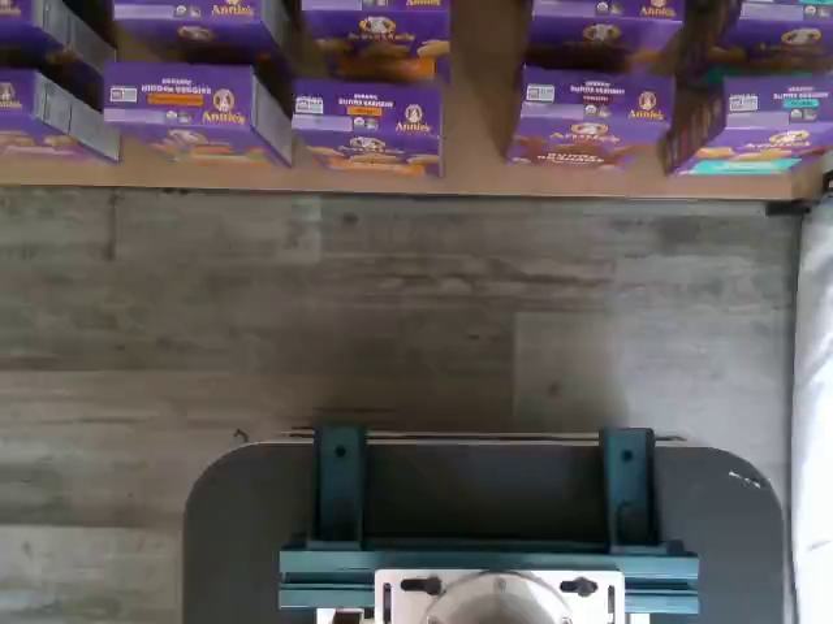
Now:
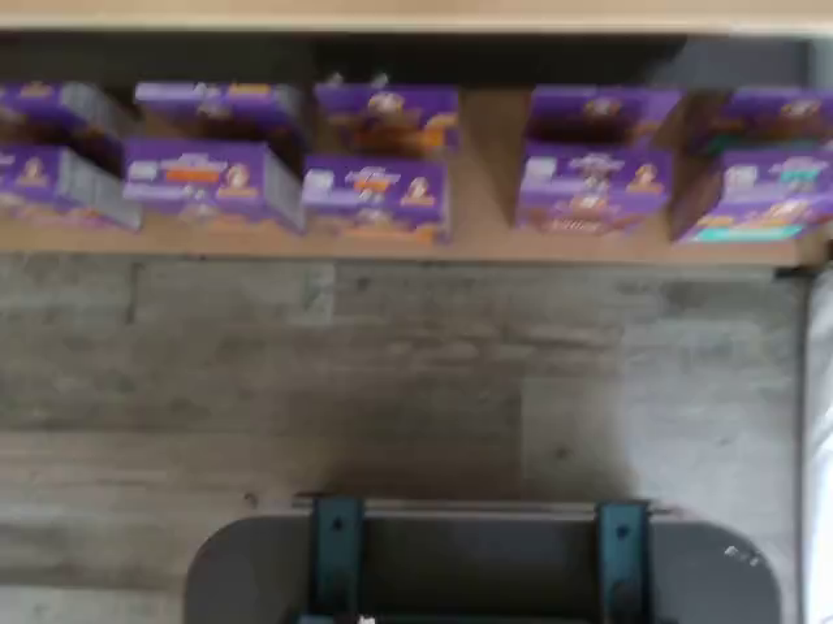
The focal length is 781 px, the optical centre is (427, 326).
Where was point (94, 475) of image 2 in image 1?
[79, 414]
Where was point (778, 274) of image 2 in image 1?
[771, 210]
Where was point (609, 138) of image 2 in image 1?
[609, 65]
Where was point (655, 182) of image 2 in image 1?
[654, 111]
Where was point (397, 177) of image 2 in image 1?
[389, 105]
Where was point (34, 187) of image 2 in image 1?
[7, 114]
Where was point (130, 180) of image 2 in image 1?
[110, 105]
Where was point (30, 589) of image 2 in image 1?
[17, 529]
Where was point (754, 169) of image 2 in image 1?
[755, 99]
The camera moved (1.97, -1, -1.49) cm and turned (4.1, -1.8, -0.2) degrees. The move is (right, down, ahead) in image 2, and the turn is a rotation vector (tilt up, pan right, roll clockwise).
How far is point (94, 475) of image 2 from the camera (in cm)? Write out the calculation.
Same point in image 1: (79, 414)
Lens distortion: small
With the camera's turn undone = (79, 414) rotated by (-4.1, 1.8, 0.2) degrees = (104, 468)
Disparity in x = 104 − 94 = 10 px
Pixels from centre = 104 − 427 = -323 px
Depth = (focal length × move right − pixels from centre × move ahead) / disparity = (781 × 1.97 − (-323) × (-1.49)) / 10 = (1538.57 − 481.27) / 10 = 1057.3 / 10 = 105.7 cm
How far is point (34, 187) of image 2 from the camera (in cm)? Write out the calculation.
Same point in image 1: (7, 114)
Lens distortion: small
With the camera's turn undone = (7, 114) rotated by (-4.1, 1.8, 0.2) degrees = (45, 174)
Disparity in y = 174 − 187 = -13 px
Pixels from centre = 174 − 326 = -152 px
Depth = (focal length × move down − pixels from centre × move ahead) / disparity = (781 × (-1) − (-152) × (-1.49)) / (-13) = (-781 − 226.48) / (-13) = -1007.48 / (-13) = 77.5 cm
